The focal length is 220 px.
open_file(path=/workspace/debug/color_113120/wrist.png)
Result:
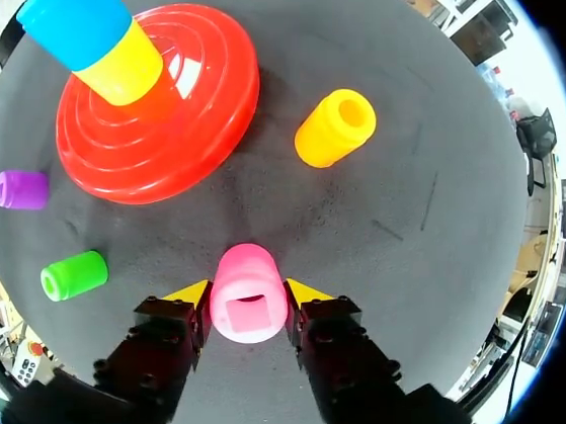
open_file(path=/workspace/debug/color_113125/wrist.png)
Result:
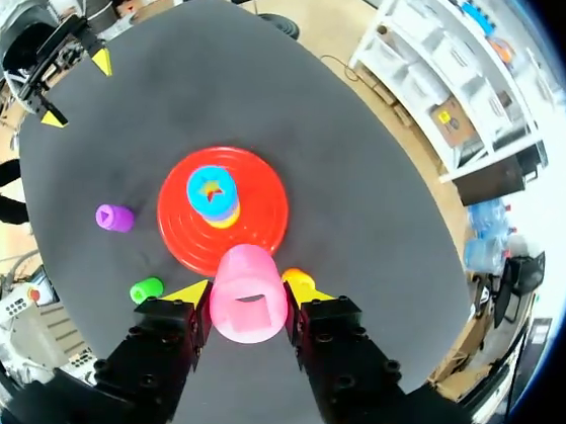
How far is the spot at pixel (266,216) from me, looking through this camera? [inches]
10.3in
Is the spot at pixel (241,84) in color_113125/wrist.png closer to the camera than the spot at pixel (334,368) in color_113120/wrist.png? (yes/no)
no
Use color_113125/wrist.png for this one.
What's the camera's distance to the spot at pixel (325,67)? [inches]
13.5in
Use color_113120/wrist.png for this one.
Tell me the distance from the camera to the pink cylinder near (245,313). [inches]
3.3in
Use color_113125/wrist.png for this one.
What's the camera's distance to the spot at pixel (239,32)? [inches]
12.8in
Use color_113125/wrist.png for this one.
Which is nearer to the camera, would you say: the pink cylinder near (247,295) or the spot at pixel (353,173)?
the pink cylinder near (247,295)
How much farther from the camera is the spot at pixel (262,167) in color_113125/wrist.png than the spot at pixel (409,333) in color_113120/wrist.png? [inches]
4.9in
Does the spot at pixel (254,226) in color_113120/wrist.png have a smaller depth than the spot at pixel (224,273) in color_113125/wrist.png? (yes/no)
no
